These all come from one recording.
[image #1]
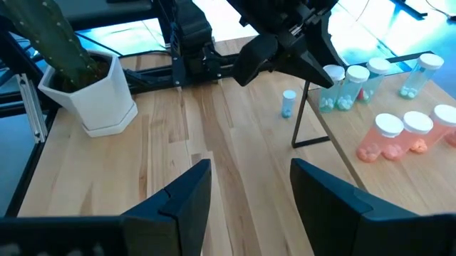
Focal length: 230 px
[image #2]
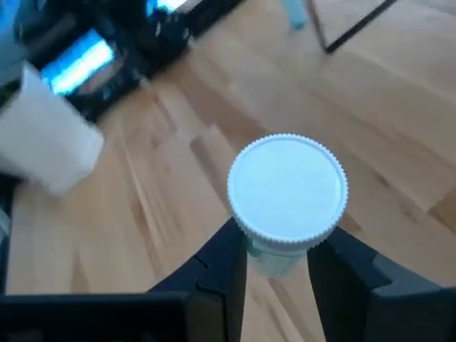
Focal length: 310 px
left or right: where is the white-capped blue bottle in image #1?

right

